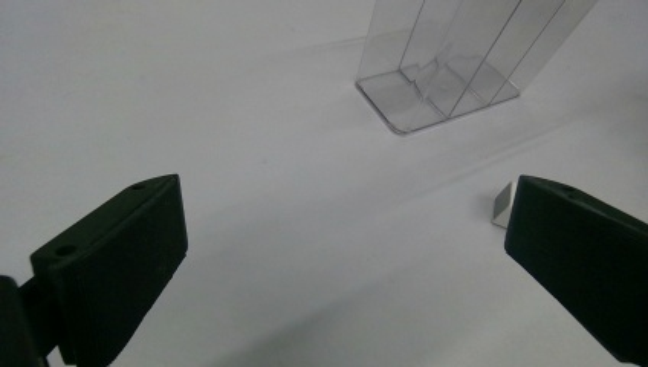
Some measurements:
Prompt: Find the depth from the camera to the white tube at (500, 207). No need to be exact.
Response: approximately 18 cm

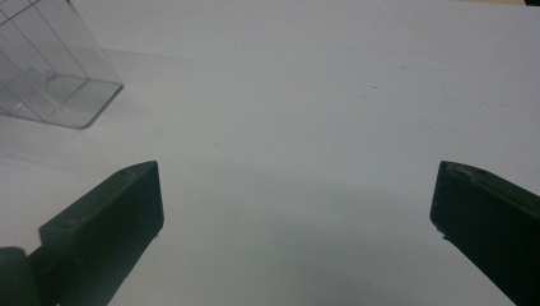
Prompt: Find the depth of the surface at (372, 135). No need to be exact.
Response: approximately 19 cm

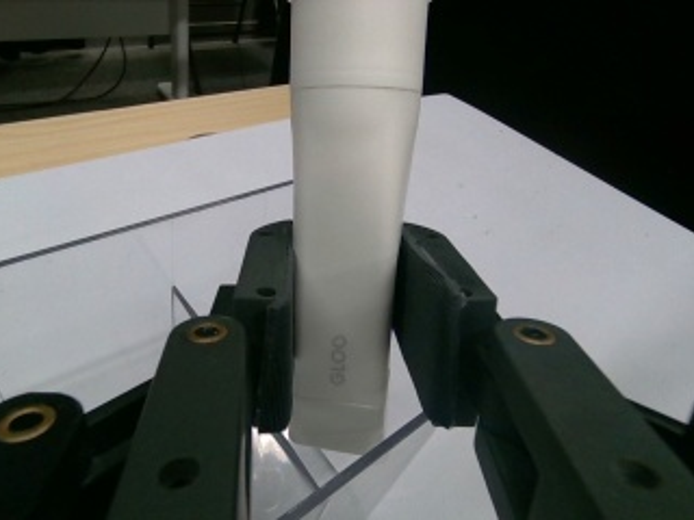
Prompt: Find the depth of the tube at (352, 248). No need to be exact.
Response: approximately 9 cm

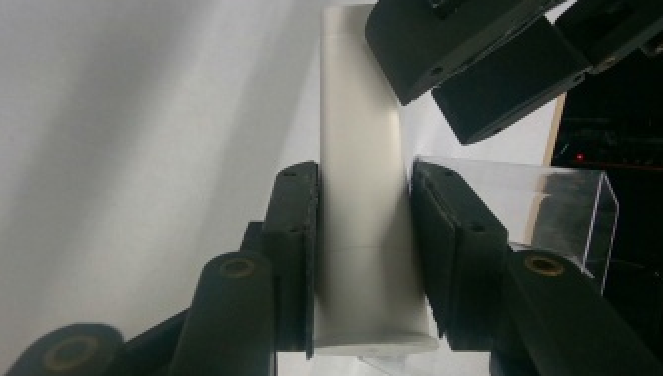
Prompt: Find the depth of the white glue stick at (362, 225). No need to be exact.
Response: approximately 8 cm

